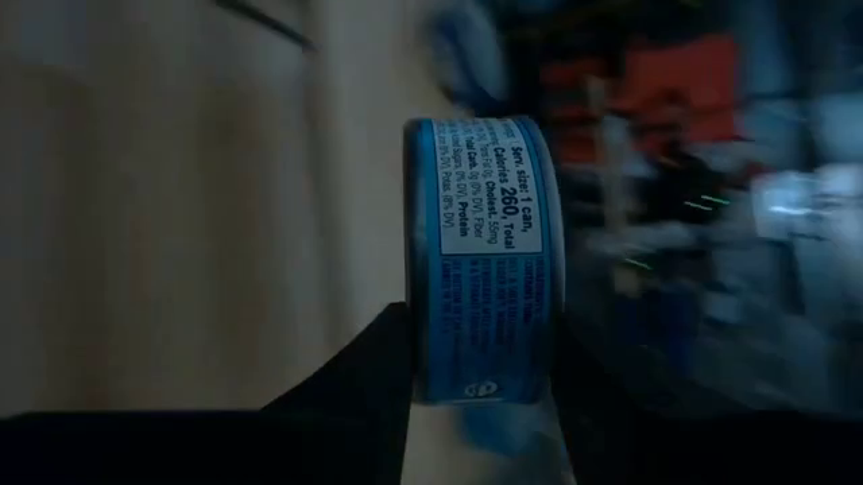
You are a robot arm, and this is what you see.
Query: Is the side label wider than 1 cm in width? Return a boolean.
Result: True
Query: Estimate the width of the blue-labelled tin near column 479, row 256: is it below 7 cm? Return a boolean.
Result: True
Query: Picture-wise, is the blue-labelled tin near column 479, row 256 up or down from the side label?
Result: Up.
